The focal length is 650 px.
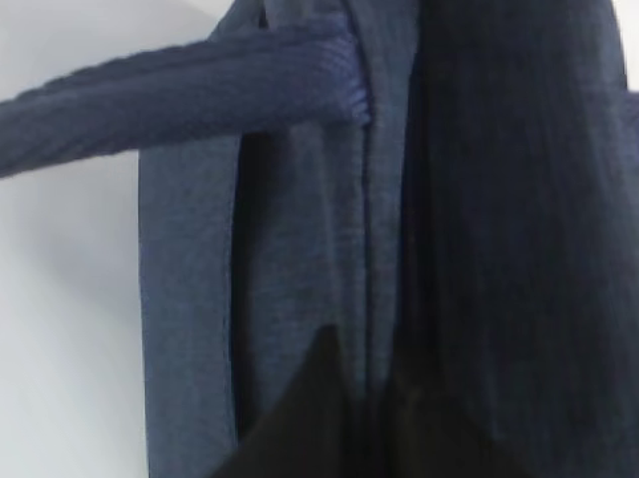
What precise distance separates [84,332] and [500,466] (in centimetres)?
23.5

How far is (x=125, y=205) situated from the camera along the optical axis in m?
0.287

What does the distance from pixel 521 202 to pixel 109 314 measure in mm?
212

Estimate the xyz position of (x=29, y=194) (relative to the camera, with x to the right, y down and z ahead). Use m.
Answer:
(-0.120, -0.019, 0.279)

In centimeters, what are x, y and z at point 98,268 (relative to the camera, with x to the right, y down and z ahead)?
(-9.2, 1.2, 28.2)

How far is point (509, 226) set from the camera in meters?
0.111

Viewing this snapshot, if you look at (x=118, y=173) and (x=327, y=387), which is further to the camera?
(x=118, y=173)

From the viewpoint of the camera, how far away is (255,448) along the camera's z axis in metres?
0.083

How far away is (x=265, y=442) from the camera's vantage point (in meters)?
0.082

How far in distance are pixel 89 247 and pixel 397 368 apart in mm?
212

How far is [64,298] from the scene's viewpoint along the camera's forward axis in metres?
0.278

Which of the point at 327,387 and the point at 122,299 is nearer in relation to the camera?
the point at 327,387

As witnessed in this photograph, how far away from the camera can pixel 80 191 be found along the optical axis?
0.929 feet

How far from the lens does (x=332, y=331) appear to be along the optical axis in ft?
0.378

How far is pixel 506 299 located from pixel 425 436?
3.6 cm

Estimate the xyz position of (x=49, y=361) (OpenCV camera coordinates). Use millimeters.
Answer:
(-109, 49, 276)

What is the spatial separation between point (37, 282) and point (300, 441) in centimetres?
22.5

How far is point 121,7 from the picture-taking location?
29.1cm

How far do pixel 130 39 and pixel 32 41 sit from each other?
1.56 inches

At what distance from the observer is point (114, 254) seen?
0.930 feet
